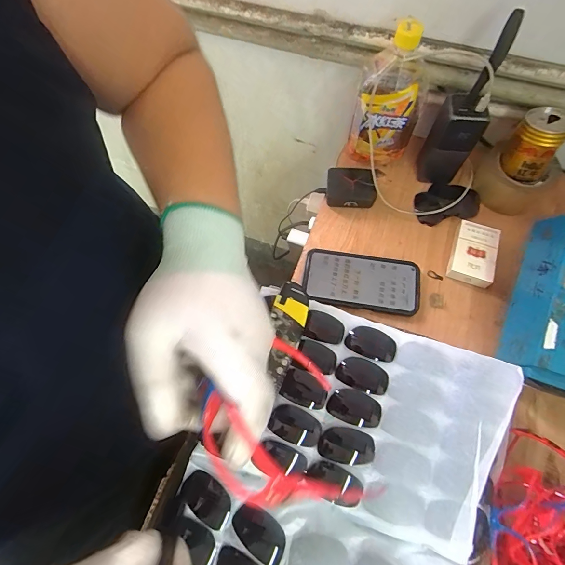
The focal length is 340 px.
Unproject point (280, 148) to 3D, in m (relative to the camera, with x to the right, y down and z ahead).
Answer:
(-0.005, -0.306, 0.781)

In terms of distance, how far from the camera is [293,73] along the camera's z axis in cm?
57.6

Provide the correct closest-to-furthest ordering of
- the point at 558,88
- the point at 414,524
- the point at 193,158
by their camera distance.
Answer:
the point at 193,158
the point at 414,524
the point at 558,88

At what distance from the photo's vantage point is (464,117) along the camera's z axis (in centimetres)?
44.5

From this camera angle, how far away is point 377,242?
52.0 cm

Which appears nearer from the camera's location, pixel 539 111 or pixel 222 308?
pixel 222 308

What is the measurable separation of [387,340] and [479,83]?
35.1cm

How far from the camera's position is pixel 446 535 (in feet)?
1.016

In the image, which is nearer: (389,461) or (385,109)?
(389,461)

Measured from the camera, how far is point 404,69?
49.1 centimetres

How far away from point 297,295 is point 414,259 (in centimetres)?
22.9

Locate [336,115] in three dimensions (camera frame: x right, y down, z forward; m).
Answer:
(0.101, -0.313, 0.638)

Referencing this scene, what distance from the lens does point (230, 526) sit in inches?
12.78

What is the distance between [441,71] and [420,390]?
443mm

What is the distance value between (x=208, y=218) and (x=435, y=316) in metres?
0.375

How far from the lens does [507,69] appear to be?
0.457 meters

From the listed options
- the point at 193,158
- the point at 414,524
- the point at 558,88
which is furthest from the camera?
the point at 558,88

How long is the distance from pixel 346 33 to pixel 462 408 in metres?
0.509

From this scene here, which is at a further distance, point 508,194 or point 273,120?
point 273,120

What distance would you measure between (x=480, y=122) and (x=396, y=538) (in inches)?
19.47

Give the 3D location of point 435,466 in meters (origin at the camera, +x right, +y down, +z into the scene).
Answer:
(0.148, 0.179, 0.332)

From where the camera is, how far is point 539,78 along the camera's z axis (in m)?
0.456

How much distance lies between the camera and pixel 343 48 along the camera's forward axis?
502 millimetres
